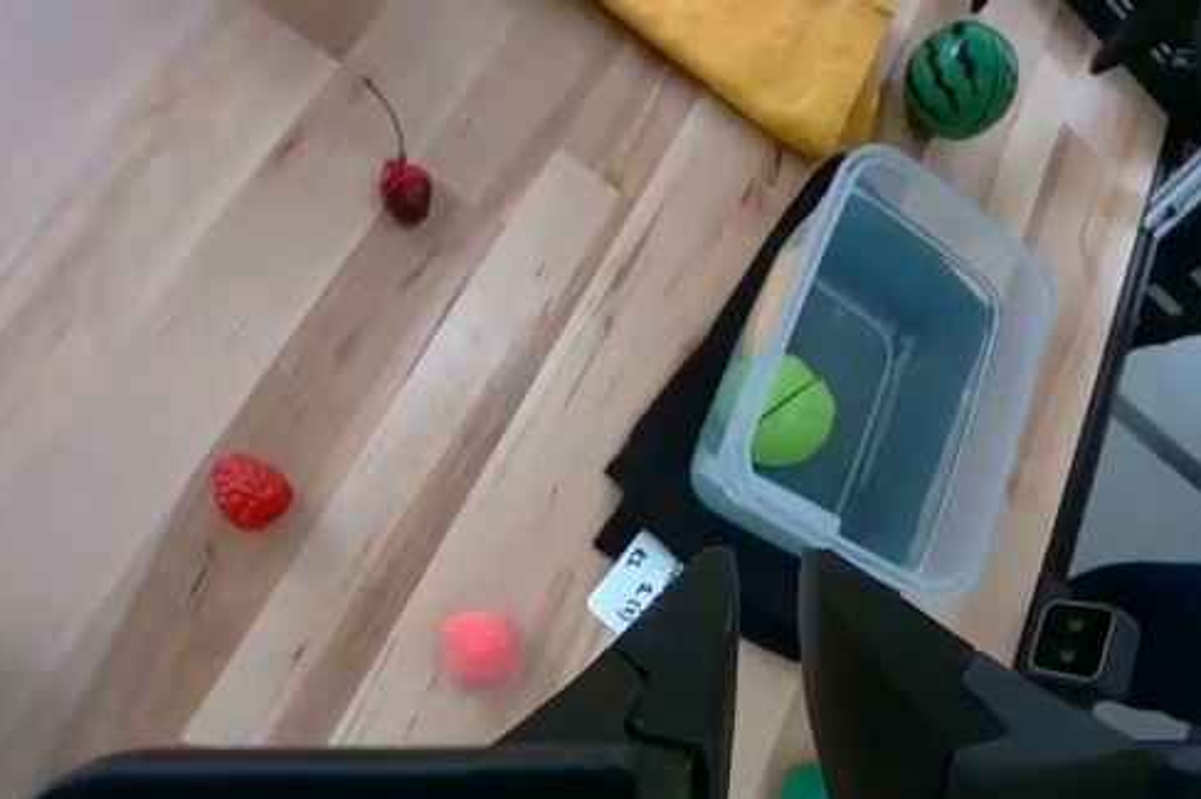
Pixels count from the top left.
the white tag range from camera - 0.356 m.
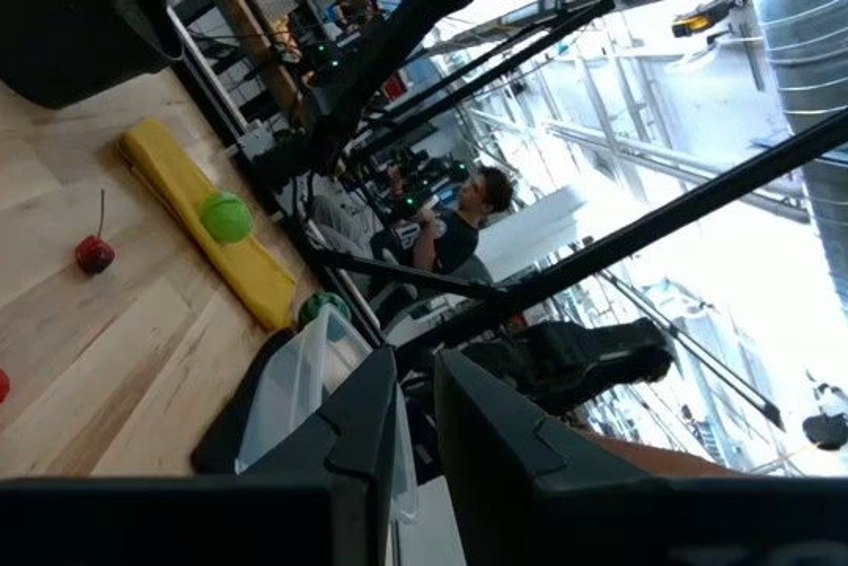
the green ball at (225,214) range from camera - 0.496 m.
